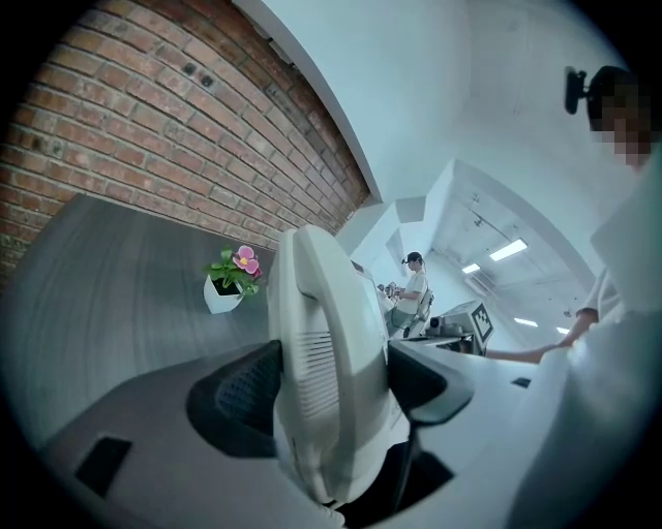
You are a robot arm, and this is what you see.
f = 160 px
| the point at (452, 237) distance to camera | 3550 mm |
| the point at (452, 237) / the point at (247, 199) distance | 4704 mm |
| the point at (238, 287) depth (from camera) | 319 mm |
| the point at (247, 199) depth estimate | 564 mm |
| greater camera distance (the point at (277, 313), the point at (258, 145)) | the point at (258, 145) |
| the point at (378, 187) depth (from camera) | 853 mm |
| the point at (404, 386) z-depth | 78 mm |
